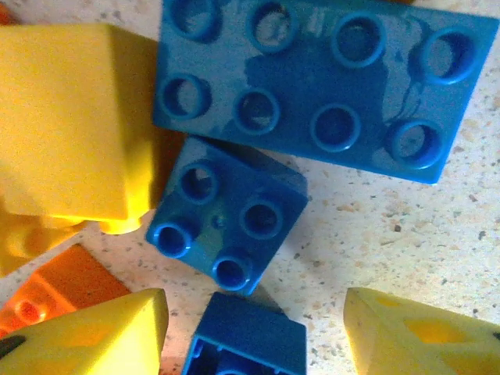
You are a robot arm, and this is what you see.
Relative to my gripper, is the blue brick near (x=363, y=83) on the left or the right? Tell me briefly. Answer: The blue brick near (x=363, y=83) lies to the gripper's right.
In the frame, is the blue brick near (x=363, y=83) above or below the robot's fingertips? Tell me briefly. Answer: The blue brick near (x=363, y=83) appears above the robot's fingertips in the frame.
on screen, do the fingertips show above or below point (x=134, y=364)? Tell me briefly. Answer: In the picture, the fingertips are above point (x=134, y=364).
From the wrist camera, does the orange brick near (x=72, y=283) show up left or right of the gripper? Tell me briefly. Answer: Relative to the end effector, the orange brick near (x=72, y=283) falls on the left.
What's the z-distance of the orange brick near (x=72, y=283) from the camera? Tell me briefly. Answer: The distance between the lens and the orange brick near (x=72, y=283) is 3.8 inches.
